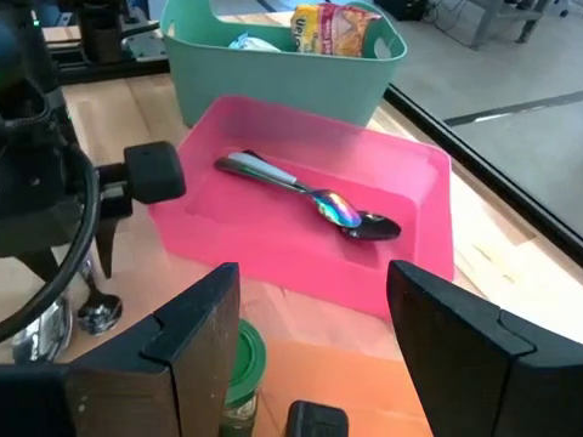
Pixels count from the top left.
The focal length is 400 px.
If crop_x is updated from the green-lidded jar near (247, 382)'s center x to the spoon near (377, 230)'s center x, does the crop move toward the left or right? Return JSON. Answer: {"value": "right"}
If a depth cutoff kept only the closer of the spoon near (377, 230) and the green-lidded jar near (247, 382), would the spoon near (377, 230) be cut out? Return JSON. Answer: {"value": "yes"}
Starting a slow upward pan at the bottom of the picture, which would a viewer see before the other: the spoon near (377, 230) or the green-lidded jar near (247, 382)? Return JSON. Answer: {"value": "the green-lidded jar"}
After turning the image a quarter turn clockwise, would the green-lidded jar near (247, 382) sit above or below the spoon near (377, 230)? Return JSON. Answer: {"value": "above"}
